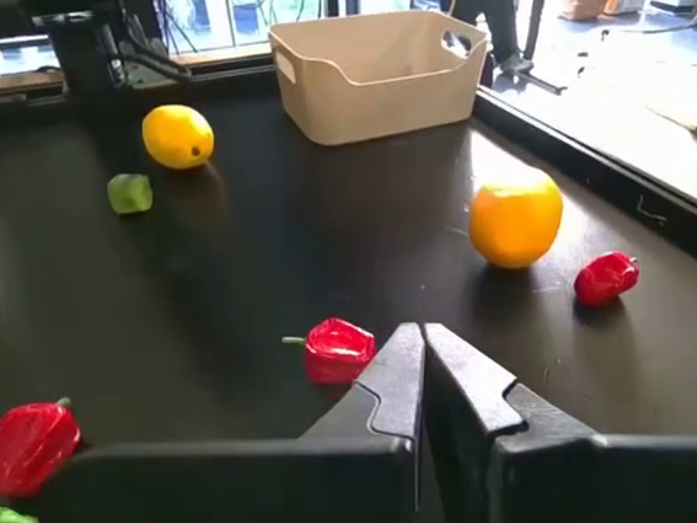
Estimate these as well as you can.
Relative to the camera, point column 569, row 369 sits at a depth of 24 cm.
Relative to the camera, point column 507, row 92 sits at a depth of 275 cm.
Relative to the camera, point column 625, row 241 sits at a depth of 32 cm.
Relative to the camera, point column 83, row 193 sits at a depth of 39 cm.
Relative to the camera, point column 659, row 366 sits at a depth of 23 cm.
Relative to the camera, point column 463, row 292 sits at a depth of 28 cm.
